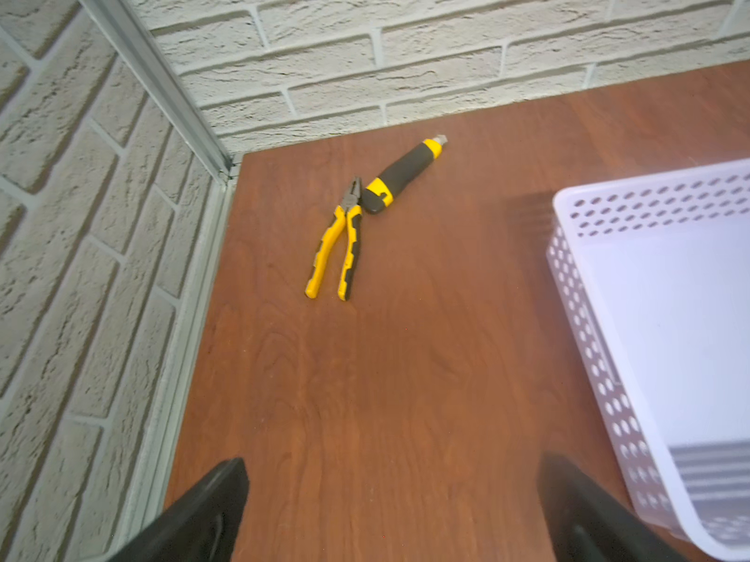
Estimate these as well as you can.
- forward gripper travel left to the basket near (700, 262): 23.5 cm.
- the basket near (700, 262) horizontal side vs hand: Right.
